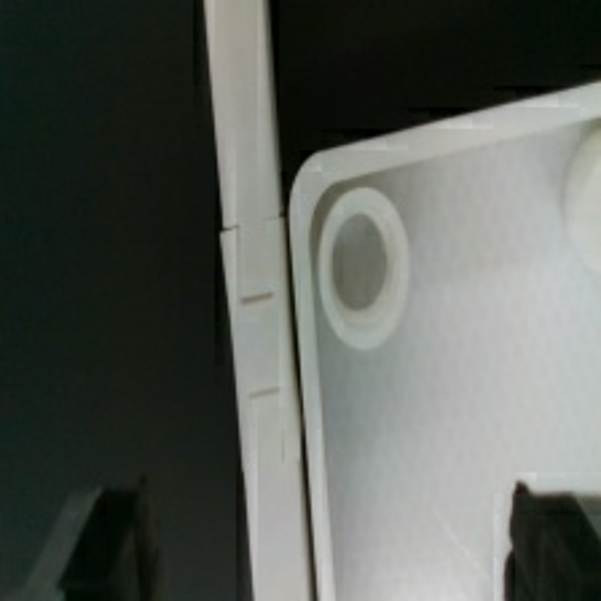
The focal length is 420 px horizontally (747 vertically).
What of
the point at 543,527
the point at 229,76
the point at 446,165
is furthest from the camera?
the point at 446,165

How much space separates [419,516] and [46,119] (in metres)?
0.189

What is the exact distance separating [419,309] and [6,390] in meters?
0.185

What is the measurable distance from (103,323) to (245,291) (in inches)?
3.00

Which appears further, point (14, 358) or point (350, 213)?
point (14, 358)

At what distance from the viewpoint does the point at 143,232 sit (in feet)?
0.609

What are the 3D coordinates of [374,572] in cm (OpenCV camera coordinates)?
(3.1, 6.9, 18.8)

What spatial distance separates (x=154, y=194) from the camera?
184mm

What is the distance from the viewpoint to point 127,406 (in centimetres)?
19.0

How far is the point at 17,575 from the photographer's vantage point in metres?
0.196

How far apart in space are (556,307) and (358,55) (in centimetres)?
10.3

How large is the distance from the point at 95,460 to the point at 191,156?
0.291 ft

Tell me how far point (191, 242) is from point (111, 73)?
5.2 centimetres

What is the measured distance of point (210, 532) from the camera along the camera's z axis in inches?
7.60

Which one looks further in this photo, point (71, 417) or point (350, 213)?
point (71, 417)

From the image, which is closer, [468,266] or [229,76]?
[229,76]

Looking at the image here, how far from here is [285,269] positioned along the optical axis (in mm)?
156

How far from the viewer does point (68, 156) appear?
184mm

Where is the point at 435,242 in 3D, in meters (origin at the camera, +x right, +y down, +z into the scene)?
(0.055, -0.013, 0.179)

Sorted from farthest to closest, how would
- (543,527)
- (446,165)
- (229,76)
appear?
1. (446,165)
2. (229,76)
3. (543,527)

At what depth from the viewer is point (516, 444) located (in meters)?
0.184

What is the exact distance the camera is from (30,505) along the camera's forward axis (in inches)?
7.63

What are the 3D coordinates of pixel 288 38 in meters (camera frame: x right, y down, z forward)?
(-0.007, -0.060, 0.176)
